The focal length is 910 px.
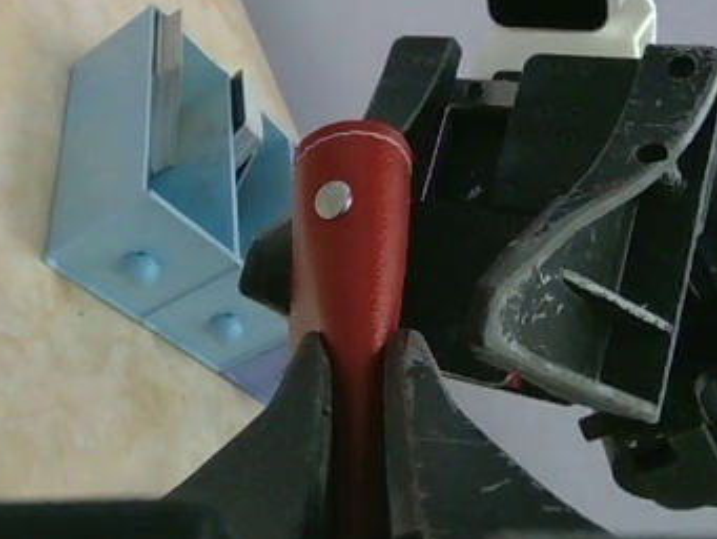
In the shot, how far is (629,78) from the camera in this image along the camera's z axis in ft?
0.842

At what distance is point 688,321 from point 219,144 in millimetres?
315

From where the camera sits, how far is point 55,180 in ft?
1.685

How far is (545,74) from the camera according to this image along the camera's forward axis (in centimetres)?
27.1

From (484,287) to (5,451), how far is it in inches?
11.64

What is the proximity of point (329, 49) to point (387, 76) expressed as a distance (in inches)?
26.77

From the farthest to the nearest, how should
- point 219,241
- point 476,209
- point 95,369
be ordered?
1. point 219,241
2. point 95,369
3. point 476,209

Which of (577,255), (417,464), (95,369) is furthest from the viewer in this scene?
(95,369)

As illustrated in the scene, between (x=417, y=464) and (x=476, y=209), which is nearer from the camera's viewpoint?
(x=417, y=464)

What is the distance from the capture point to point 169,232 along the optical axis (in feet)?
1.545

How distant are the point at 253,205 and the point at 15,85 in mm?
176

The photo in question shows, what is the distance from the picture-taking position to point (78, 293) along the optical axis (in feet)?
1.613

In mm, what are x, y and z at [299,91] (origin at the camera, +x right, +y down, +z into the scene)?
(-62, -187, 950)

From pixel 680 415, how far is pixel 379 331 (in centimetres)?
25.1

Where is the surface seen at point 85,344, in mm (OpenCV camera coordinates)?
(-143, 39, 479)

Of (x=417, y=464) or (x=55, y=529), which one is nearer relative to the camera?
(x=55, y=529)

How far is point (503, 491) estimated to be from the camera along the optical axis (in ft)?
0.275

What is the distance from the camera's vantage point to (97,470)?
0.449 metres

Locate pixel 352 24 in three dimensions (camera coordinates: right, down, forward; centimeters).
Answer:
(-0.6, -25.3, 92.7)

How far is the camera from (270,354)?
573mm

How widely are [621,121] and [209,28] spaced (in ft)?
2.083

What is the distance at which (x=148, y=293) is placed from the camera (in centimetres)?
50.7

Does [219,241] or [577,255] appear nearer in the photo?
[577,255]
